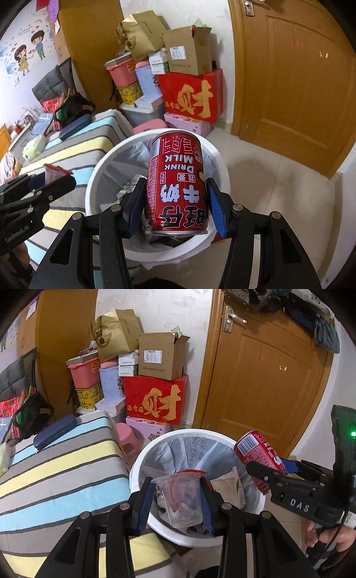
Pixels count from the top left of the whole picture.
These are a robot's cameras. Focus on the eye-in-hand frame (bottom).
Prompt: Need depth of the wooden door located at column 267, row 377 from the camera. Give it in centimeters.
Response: 62.3 centimeters

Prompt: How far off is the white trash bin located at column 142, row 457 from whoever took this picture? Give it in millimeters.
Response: 237 millimeters

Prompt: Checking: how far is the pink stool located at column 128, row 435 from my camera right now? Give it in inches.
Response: 31.1 inches

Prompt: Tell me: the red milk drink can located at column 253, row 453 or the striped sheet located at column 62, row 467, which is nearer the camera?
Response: the red milk drink can

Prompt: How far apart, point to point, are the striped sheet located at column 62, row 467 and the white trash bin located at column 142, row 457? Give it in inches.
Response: 6.9 inches

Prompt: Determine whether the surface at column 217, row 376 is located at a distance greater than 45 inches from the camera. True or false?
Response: false

